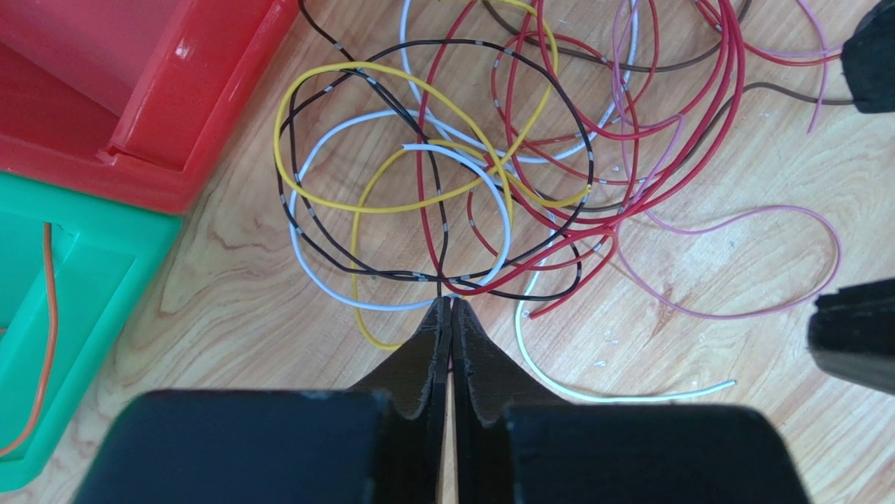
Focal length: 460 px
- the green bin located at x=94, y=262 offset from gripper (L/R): 0.11 m to the left
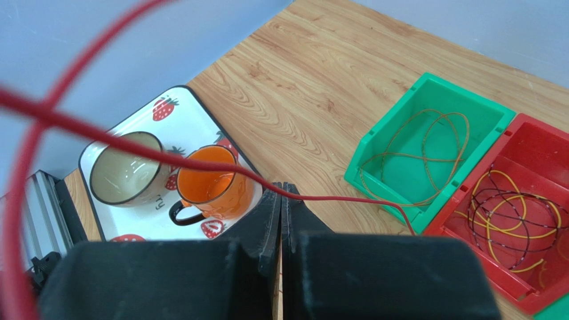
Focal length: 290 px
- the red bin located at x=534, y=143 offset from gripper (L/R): 0.30 m to the right
